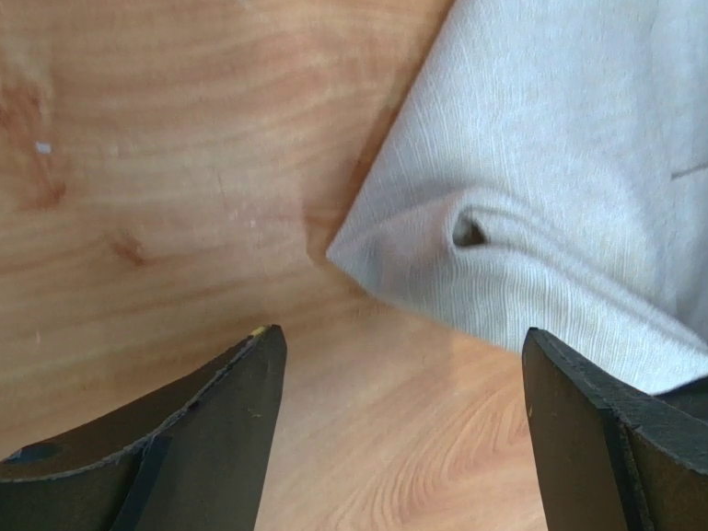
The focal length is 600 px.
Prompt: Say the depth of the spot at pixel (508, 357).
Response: 0.200m

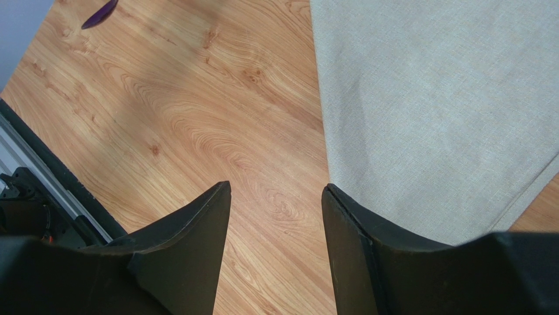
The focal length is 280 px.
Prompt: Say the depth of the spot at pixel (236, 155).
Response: 0.350m

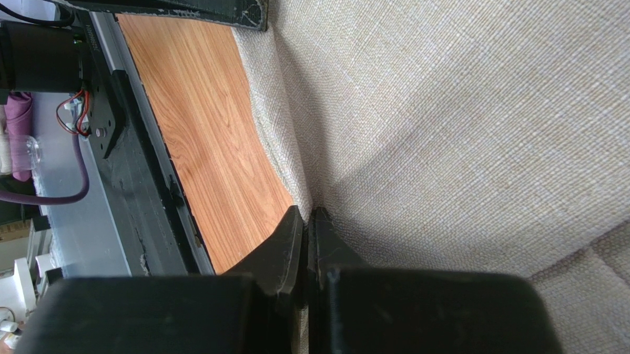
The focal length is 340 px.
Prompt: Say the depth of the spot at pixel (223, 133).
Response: 0.204m

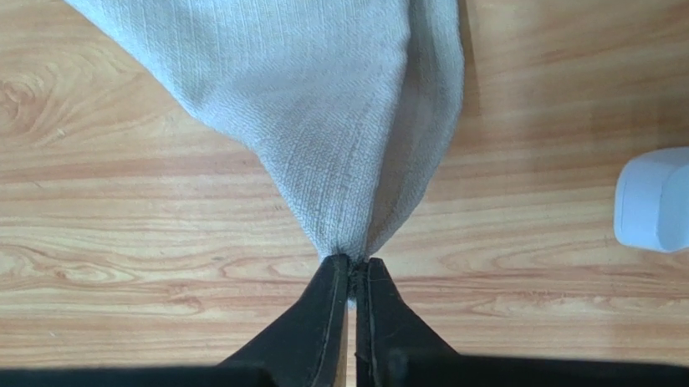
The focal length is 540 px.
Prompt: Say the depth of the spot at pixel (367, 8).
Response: 0.187m

